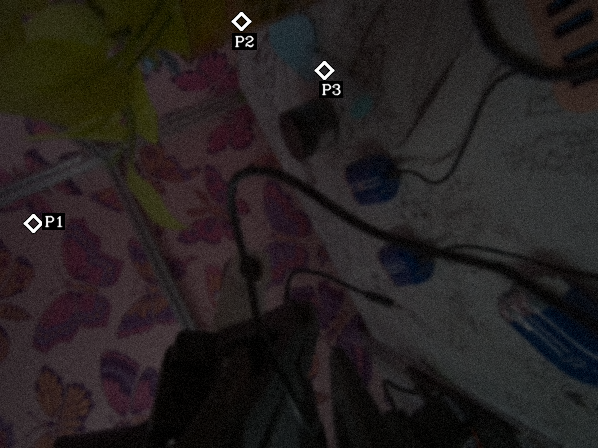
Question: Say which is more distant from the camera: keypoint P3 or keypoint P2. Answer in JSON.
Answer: {"result": "keypoint P3"}

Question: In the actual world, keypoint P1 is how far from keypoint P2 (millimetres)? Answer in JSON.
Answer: {"result_mm": 778}

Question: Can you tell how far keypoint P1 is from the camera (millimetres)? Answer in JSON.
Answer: {"result_mm": 606}

